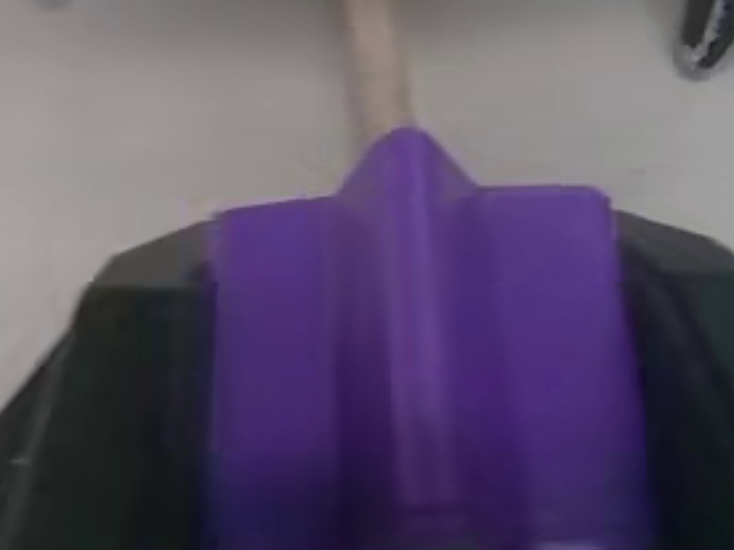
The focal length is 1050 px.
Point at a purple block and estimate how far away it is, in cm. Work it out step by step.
Position in the image: (426, 399)
Edges: (216, 361), (634, 361)
Size in pixels = 634 - 216 = 418 px
True size ≈ 2.9 cm
Depth = focal length * true size / size in pixels = 1050 * 2.9 / 418 = 7.3 cm
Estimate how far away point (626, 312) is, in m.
0.075
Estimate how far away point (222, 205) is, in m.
0.103
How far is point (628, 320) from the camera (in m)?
0.074
